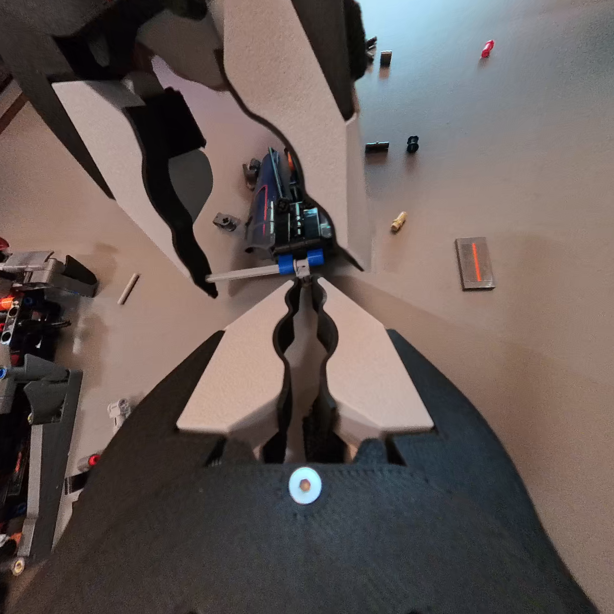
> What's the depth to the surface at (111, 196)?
112 millimeters
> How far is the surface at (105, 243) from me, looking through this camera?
201 millimeters
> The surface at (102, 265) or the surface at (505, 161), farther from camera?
The surface at (102, 265)
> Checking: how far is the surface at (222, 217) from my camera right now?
180 millimeters
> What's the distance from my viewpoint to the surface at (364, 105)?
198 millimeters
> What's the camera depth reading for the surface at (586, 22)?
185 millimeters
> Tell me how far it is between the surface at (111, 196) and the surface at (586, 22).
333 millimeters
